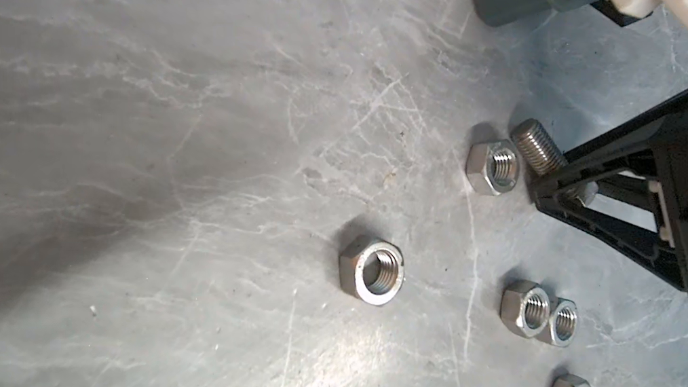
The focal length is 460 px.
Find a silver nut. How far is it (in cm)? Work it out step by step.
Pixel: (369, 257)
Endpoints: (340, 254), (401, 284)
Apparent span = sqrt((401 - 340)**2 + (284 - 254)**2) = 68 px
Physical span ~ 2.7 cm
Depth = focal length * physical span / apparent span = 460 * 2.7 / 68 = 18.3 cm
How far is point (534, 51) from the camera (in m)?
0.245
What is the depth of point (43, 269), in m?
0.131
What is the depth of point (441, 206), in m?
0.211
